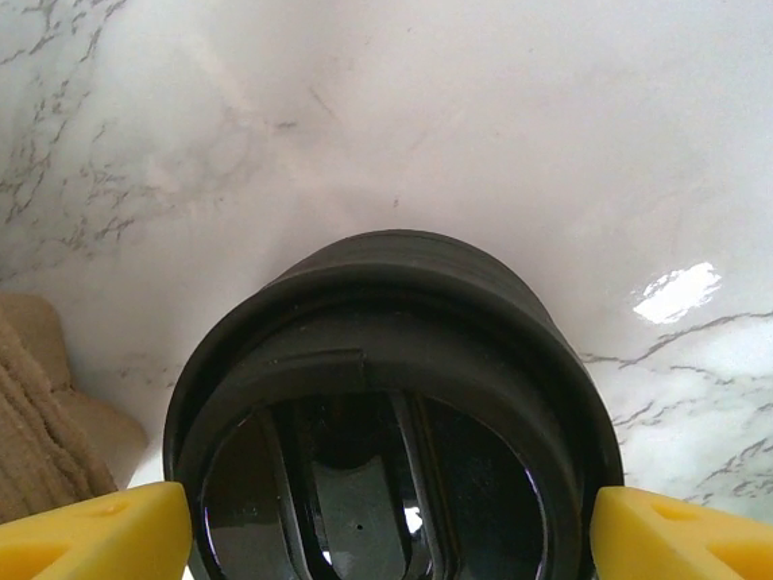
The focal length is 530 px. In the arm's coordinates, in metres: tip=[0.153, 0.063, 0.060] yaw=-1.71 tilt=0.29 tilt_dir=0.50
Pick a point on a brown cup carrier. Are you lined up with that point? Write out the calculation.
Brown cup carrier: at (11, 383)
Where the gripper would land: (390, 508)
Offset right in the picture ≈ -0.080 m
Offset up in the picture ≈ 0.016 m
Picture right, in the arm's axes = (cos(yaw), sin(yaw)) = (cos(-1.71), sin(-1.71)) = (-0.139, -0.990)
Picture up, in the arm's axes = (-sin(yaw), cos(yaw)) = (0.990, -0.139)
Move = offset right * picture right + offset up * picture up = -0.080 * (-0.139, -0.990) + 0.016 * (0.990, -0.139) = (0.027, 0.077) m
Target = tip + move = (0.153, 0.063) + (0.027, 0.077) = (0.180, 0.140) m
Distance to move = sqrt(0.027^2 + 0.077^2) = 0.082 m
Lined up (within 0.02 m)? 0.082 >= 0.02, so no
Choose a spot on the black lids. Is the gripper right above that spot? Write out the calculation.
Black lids: at (389, 332)
Where the gripper would land: (390, 508)
Offset right in the picture ≈ 0.000 m
Offset up in the picture ≈ 0.031 m
Picture right, in the arm's axes = (cos(yaw), sin(yaw)) = (cos(-1.71), sin(-1.71)) = (-0.139, -0.990)
Picture up, in the arm's axes = (-sin(yaw), cos(yaw)) = (0.990, -0.139)
Move = offset right * picture right + offset up * picture up = 0.000 * (-0.139, -0.990) + 0.031 * (0.990, -0.139) = (0.031, -0.004) m
Target = tip + move = (0.153, 0.063) + (0.031, -0.004) = (0.184, 0.059) m
Distance to move = sqrt(0.031^2 + (-0.004)^2) = 0.031 m
Lined up (within 0.02 m)? 0.031 >= 0.02, so no
